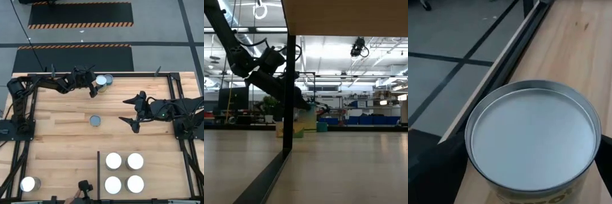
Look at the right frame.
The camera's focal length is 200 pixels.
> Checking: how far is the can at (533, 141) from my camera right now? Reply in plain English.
It's 8.8 centimetres away.
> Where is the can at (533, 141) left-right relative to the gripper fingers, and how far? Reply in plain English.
About 0.3 centimetres to the left.
